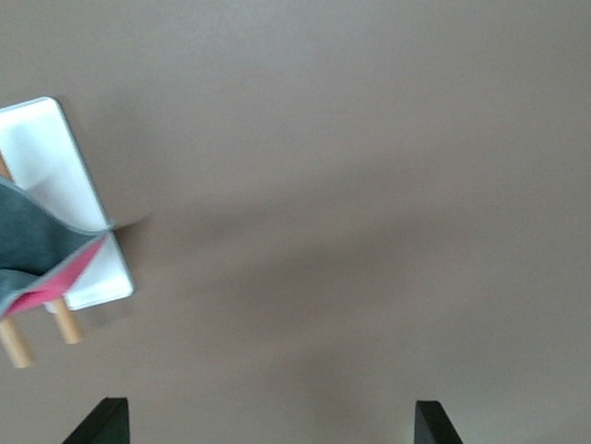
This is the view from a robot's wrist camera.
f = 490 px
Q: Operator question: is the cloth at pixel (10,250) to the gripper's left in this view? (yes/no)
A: Yes.
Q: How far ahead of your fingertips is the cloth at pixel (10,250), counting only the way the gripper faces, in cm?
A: 27.7
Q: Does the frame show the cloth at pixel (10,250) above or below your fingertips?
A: Above.
